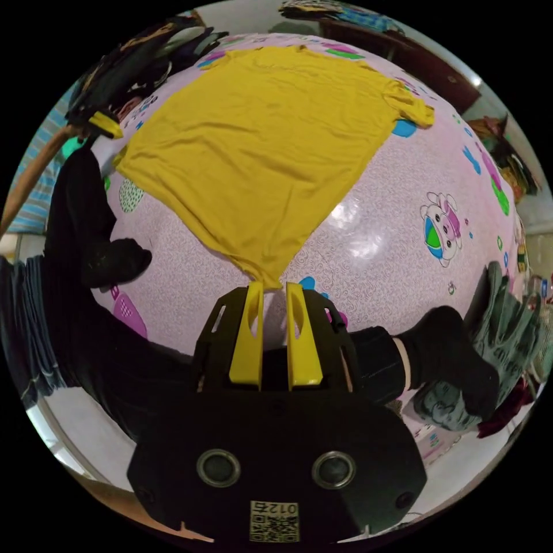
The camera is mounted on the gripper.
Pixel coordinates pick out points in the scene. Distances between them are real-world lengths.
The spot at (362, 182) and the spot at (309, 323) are 241 millimeters apart.
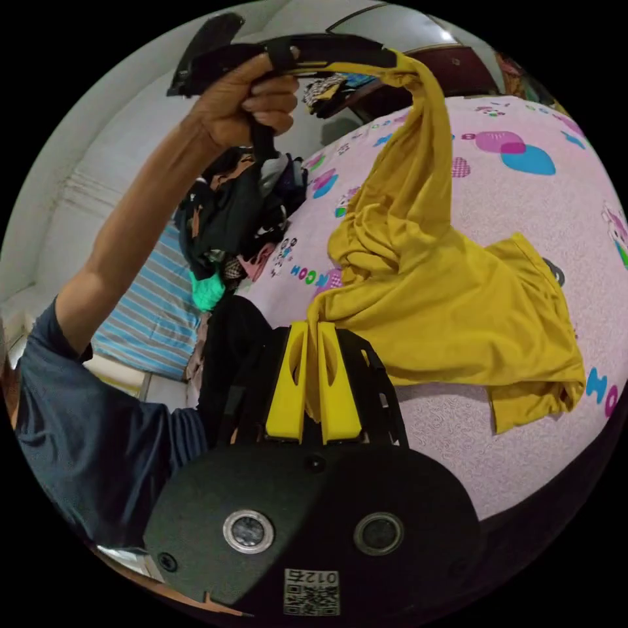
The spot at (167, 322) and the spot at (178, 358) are 385 millimeters apart.
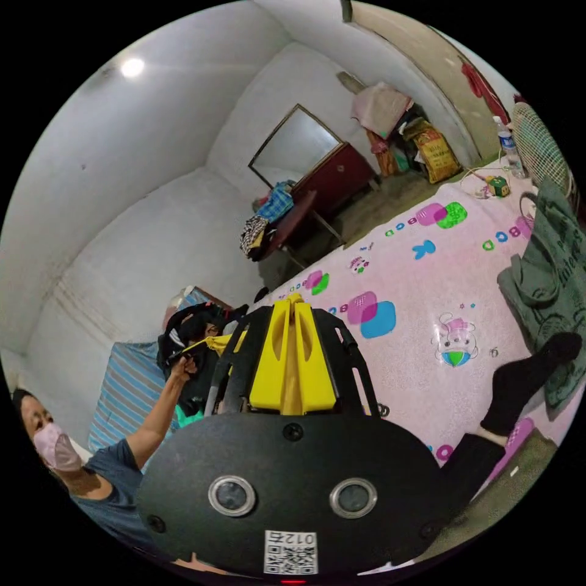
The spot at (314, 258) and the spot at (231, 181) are 2564 millimeters apart.
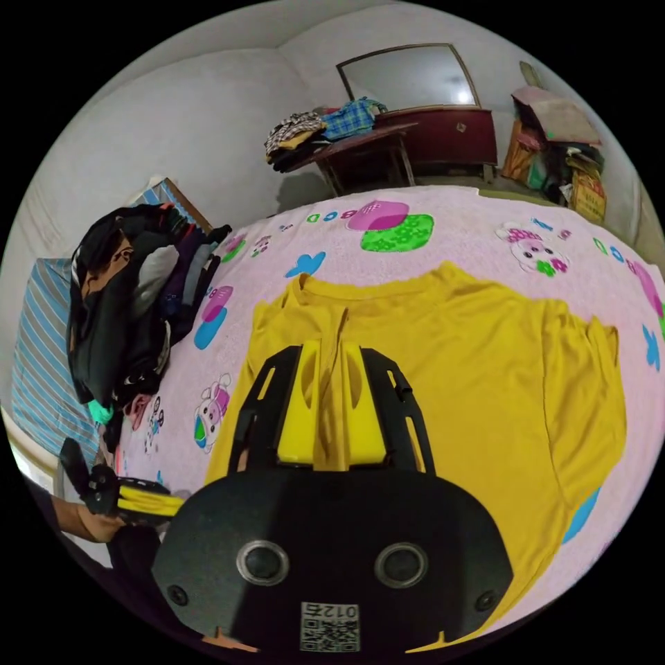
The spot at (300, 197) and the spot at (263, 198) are 522 millimeters apart.
